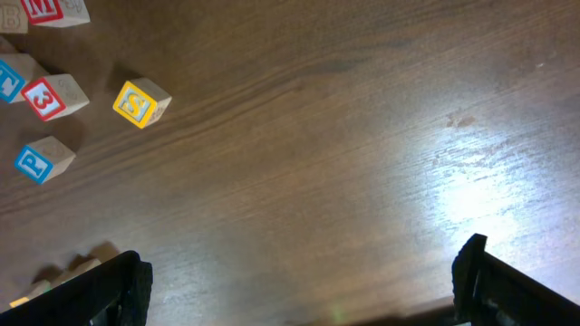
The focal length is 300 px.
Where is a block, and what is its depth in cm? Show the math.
Location: (143, 100)
Edge pixels: (129, 119), (154, 84)
Span in pixels = sqrt((154 - 129)**2 + (119 - 84)**2) = 43 px
True span ~ 3.9 cm
Distance from the camera = focal length * true span / span in pixels = 300 * 3.9 / 43 = 27.2 cm
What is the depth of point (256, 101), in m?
0.276
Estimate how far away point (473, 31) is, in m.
0.243
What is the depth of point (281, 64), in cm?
26.2
